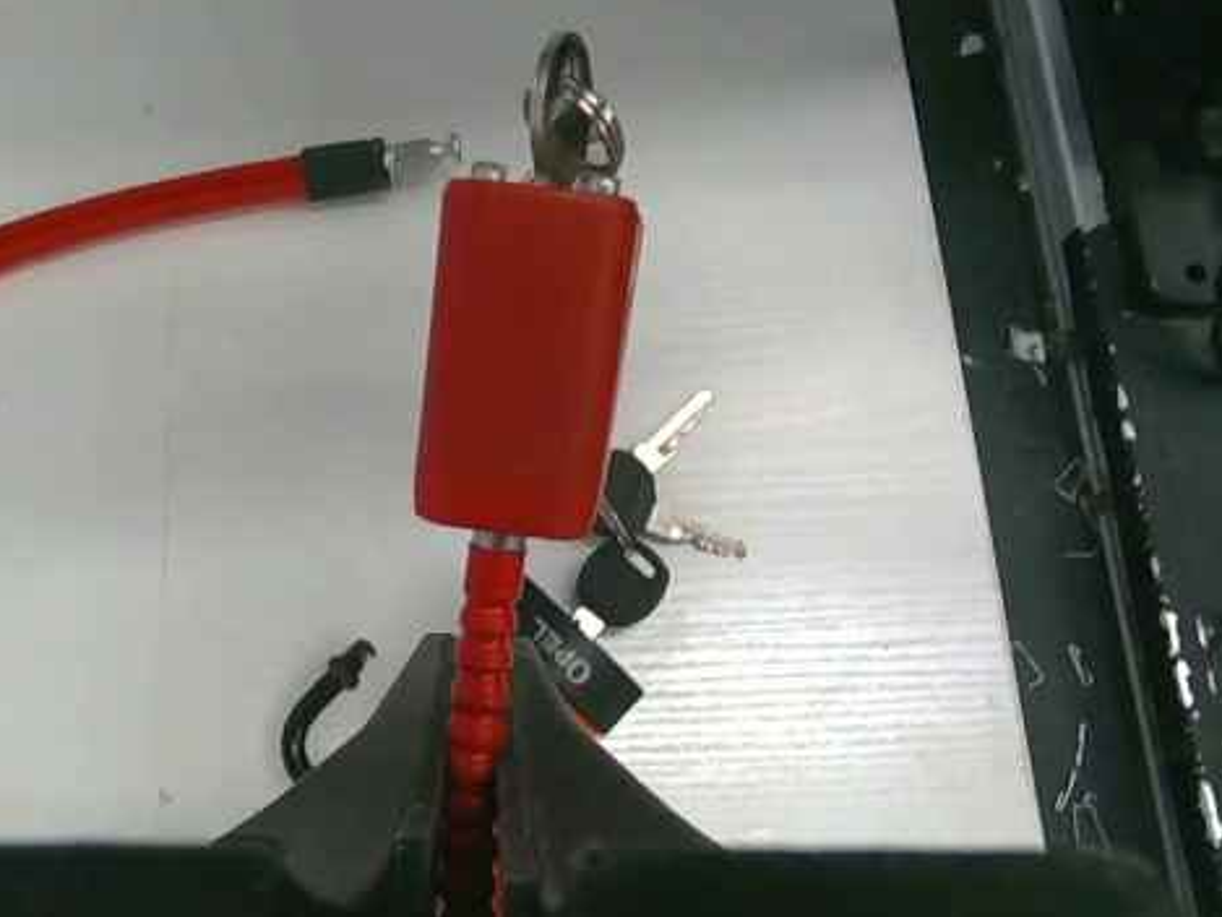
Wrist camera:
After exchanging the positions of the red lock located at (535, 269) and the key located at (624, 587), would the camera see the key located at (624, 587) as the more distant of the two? no
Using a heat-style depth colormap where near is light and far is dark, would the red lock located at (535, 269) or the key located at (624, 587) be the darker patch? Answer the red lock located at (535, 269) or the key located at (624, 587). the key
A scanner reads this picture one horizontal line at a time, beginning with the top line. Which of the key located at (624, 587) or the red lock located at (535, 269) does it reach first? the red lock
